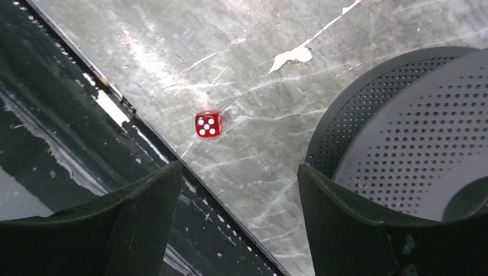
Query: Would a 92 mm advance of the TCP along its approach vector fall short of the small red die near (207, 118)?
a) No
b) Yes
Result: a)
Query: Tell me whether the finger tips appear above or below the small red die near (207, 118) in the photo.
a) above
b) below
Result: b)
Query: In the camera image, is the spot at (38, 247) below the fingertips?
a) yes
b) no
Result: a)
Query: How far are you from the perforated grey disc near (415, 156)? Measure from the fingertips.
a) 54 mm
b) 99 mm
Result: b)
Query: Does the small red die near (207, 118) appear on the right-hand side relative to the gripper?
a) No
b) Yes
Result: a)
